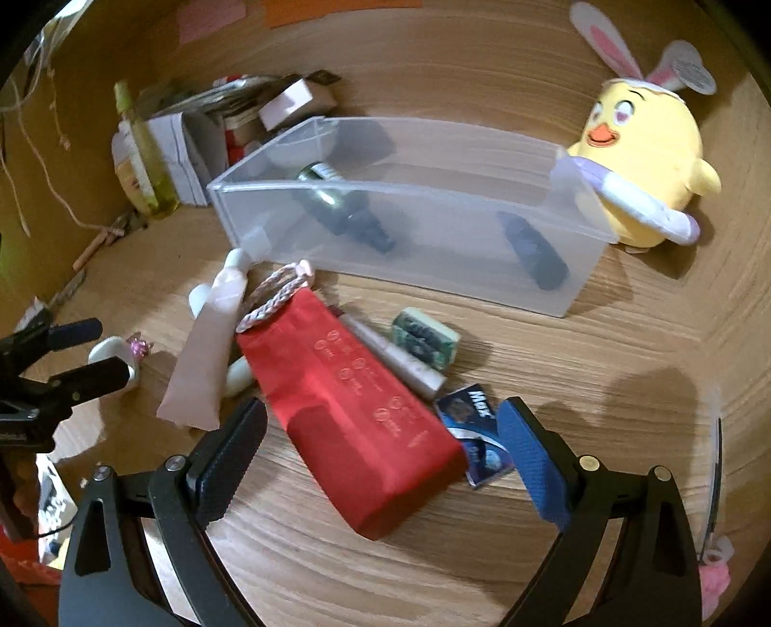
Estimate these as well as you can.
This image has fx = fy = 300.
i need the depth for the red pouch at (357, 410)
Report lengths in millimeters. approx. 122 mm
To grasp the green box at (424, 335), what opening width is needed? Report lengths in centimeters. approx. 2.2 cm
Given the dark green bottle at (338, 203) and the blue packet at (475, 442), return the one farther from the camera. the dark green bottle
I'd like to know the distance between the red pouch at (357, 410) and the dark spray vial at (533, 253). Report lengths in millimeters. approx. 121 mm
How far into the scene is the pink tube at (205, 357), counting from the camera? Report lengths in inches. approx. 5.7 in
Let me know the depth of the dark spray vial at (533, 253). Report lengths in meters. approx. 0.144 m
